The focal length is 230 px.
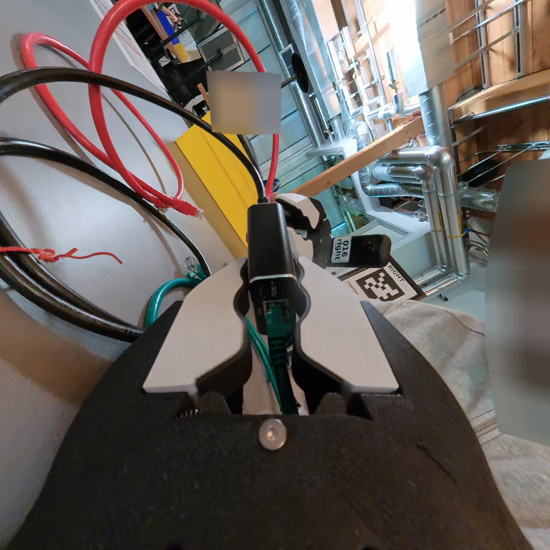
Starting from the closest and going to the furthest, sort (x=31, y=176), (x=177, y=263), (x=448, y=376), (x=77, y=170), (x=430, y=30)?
(x=31, y=176) → (x=77, y=170) → (x=177, y=263) → (x=448, y=376) → (x=430, y=30)

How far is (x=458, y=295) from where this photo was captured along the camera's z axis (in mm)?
2894

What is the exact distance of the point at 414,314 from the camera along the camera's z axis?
1.543ft

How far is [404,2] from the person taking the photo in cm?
195.6

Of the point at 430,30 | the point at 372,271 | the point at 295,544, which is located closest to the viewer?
the point at 295,544

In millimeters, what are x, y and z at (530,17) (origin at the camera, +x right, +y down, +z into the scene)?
(2138, -2154, 1941)

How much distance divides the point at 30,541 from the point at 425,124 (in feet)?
10.874

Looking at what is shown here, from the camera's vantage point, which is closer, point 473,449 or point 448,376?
point 473,449

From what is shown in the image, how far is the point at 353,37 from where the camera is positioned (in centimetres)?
386.7

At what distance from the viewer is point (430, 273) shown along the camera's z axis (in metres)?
3.130

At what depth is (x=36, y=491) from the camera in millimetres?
65

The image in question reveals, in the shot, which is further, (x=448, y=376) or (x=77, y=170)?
(x=448, y=376)

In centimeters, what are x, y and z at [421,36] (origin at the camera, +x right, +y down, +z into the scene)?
(125.8, -203.9, 199.3)

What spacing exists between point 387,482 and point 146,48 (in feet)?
13.587

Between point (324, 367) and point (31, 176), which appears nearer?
point (324, 367)

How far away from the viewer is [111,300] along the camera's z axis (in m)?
0.121

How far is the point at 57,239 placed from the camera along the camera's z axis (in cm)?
11.1

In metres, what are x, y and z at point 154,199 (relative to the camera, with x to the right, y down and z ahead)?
(-0.104, -0.065, 0.202)

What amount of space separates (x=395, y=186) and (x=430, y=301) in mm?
1815

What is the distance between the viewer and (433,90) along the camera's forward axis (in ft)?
7.267

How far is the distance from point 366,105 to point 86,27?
447.9 cm

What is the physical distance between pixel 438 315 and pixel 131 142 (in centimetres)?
55.9

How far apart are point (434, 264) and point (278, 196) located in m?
3.843
